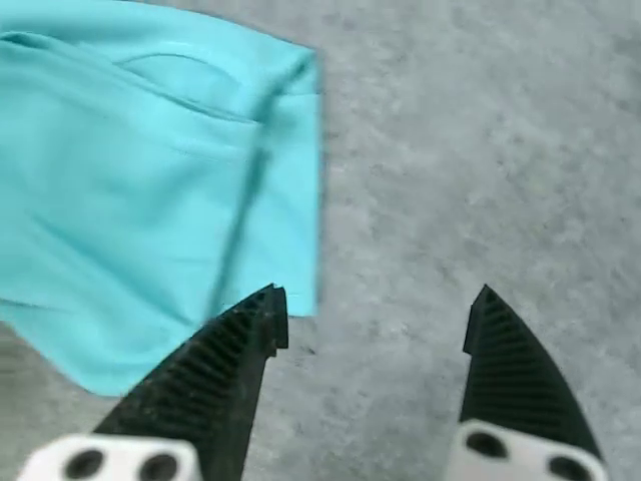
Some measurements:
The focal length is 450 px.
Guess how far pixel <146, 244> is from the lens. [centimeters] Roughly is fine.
It's 21 centimeters away.
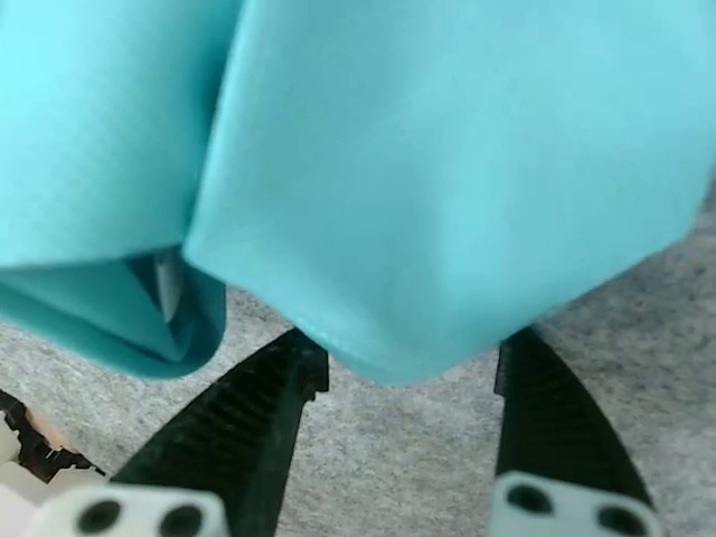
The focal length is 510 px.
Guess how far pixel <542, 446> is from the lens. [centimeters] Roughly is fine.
It's 8 centimeters away.
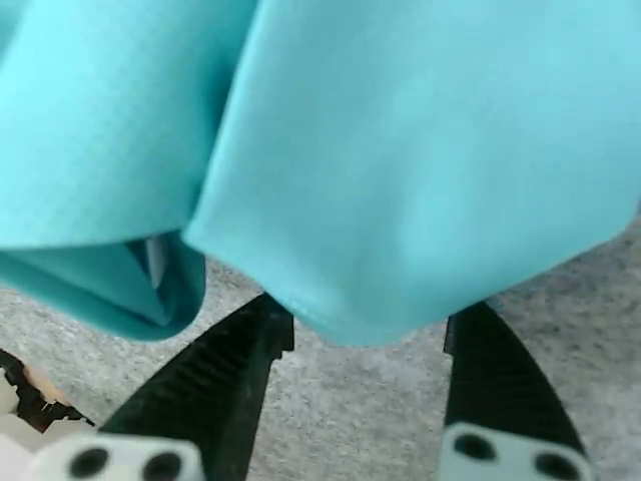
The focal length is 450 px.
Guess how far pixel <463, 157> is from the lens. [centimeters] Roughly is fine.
It's 8 centimeters away.
